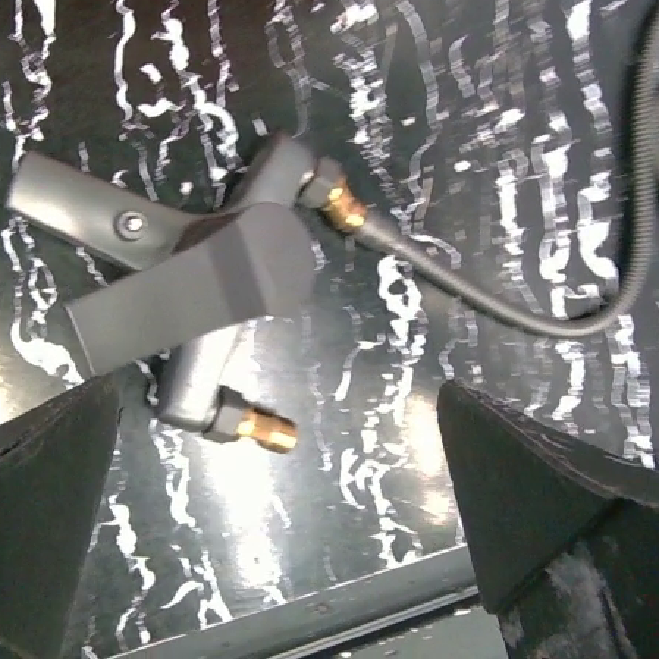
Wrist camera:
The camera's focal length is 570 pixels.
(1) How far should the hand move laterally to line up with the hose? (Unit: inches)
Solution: Right: 2.3 in.
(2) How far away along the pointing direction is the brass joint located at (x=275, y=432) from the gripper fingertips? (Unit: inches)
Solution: 2.9 in.
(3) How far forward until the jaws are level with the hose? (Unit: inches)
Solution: 7.4 in.
